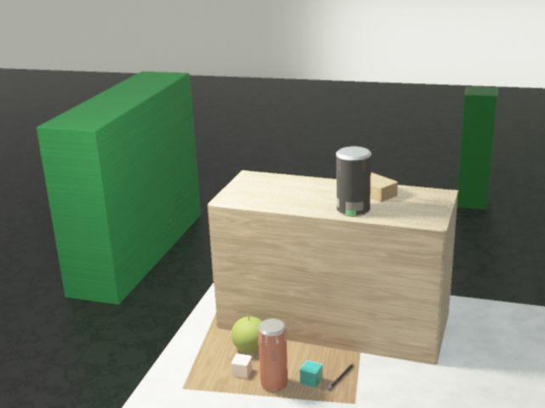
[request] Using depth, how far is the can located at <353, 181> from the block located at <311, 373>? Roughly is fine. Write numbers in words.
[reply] thirty-seven centimetres
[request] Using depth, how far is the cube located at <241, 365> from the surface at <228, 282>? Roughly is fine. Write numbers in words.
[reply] nineteen centimetres
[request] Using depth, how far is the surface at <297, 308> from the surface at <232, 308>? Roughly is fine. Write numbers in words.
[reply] fifteen centimetres
